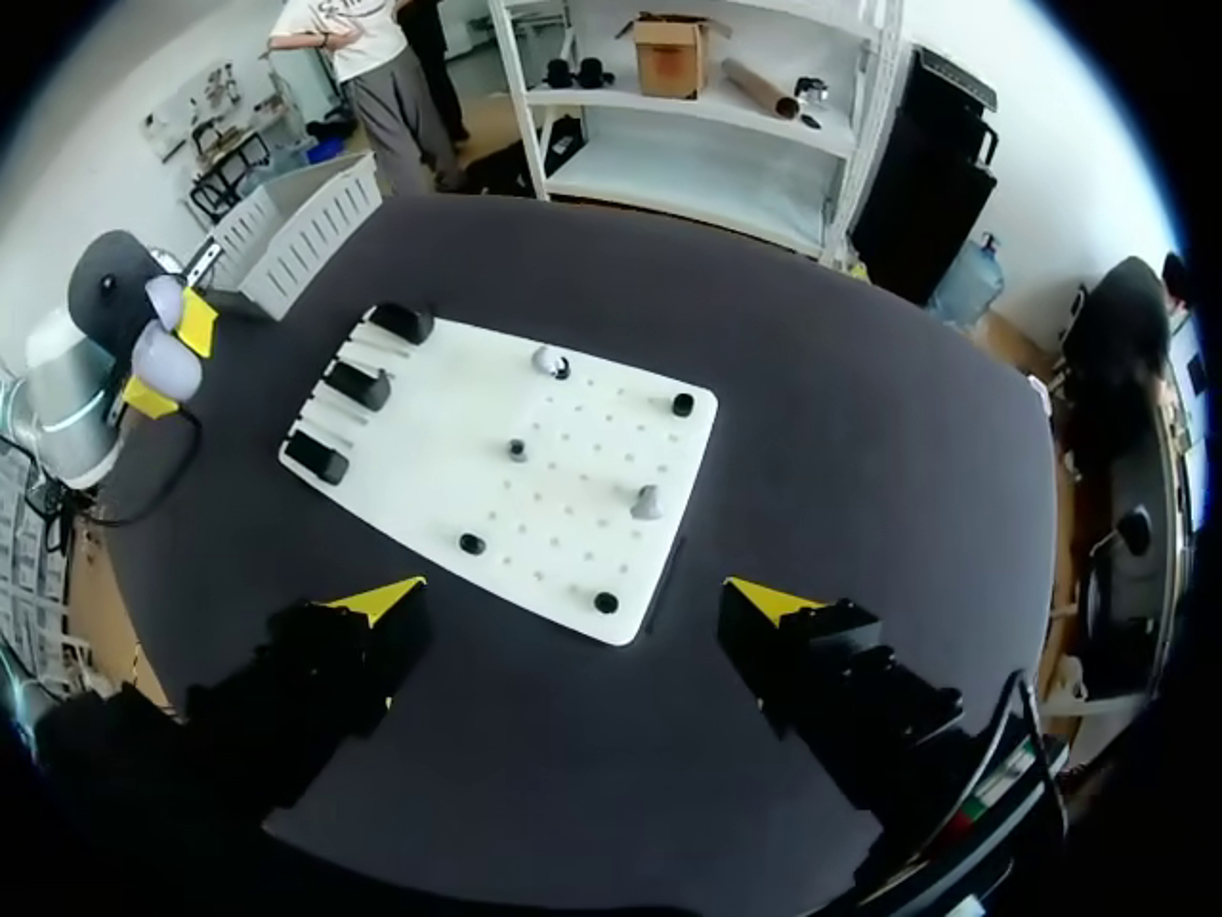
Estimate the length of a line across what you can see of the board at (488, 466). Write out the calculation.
Real size ≈ 14.2 cm
Edges: (447, 570), (538, 343)
Apparent size = √((538 − 447)² + (570 − 343)²) = 245 px
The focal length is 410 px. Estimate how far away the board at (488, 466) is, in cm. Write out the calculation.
Depth = focal length × real size / apparent size = 410 × 14.2 / 245 = 23.8 cm
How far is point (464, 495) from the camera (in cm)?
23.2
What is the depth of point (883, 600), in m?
0.184
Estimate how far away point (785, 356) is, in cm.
25.7
